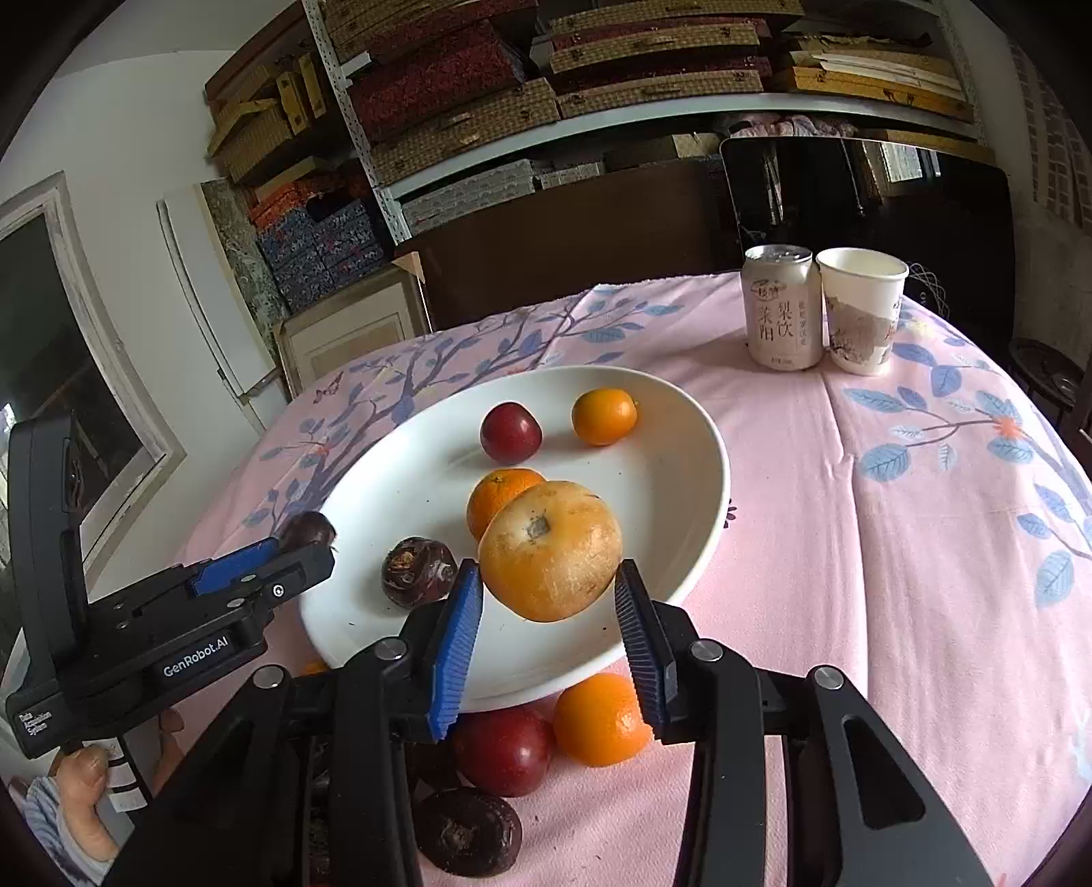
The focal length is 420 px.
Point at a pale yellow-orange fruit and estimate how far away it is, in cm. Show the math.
Position in the image: (551, 549)
Endpoints: (500, 602), (602, 501)
Size in the image = √((602 - 500)² + (602 - 501)²) = 144 px
Real size ≈ 4.1 cm
Depth = focal length · real size / size in the image = 420 · 4.1 / 144 = 12.0 cm
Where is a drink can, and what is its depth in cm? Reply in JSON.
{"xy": [783, 291], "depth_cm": 24.3}
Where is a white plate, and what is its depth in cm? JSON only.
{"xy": [661, 478], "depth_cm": 22.9}
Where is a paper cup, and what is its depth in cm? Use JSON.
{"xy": [862, 282], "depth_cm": 20.0}
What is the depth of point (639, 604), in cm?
9.5
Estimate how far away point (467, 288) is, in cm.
109.7
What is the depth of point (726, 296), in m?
0.40
